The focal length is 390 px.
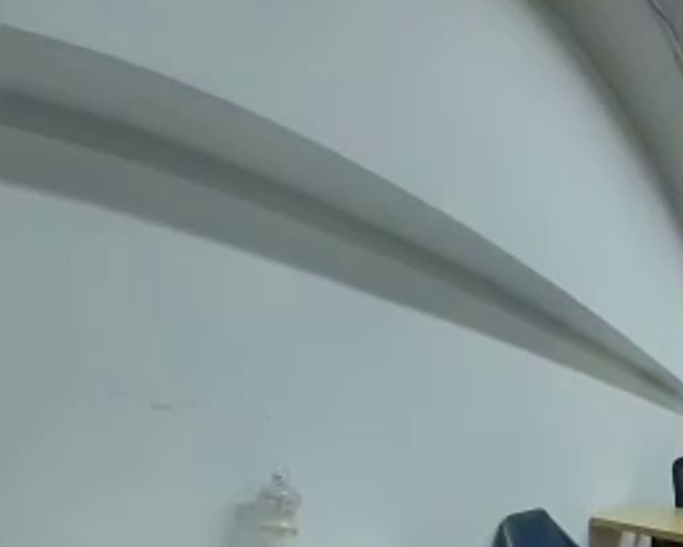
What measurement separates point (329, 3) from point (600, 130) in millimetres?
1427

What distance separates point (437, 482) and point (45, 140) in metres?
0.962

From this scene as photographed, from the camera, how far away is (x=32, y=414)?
17.22 inches

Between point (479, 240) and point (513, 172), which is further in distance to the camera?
point (513, 172)

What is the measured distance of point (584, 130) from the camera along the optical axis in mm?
1415

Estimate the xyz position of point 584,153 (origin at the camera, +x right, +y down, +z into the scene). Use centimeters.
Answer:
(88.1, -48.2, 134.5)

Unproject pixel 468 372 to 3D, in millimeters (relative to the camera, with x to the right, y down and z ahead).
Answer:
(309, 232, 906)

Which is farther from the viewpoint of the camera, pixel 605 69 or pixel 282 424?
pixel 605 69

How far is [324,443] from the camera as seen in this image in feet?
2.147

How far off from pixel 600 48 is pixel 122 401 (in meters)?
2.530

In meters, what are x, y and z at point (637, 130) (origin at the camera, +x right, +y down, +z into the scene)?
(1.828, -1.008, 2.173)

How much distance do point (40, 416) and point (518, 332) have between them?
3.633 ft

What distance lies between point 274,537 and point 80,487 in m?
0.283

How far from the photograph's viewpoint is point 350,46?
0.717 m

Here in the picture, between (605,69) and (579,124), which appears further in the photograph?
(605,69)

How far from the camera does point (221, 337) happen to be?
0.608 metres

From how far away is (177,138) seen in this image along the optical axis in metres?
0.626

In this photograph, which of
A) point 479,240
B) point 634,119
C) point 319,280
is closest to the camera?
point 319,280

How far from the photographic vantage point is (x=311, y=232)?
2.458ft

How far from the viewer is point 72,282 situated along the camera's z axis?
1.680 ft

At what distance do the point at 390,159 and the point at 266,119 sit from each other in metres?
0.226

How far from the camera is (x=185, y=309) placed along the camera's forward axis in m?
0.590

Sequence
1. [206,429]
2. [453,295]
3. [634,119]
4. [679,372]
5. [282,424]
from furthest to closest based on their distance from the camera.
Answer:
[634,119], [679,372], [453,295], [282,424], [206,429]
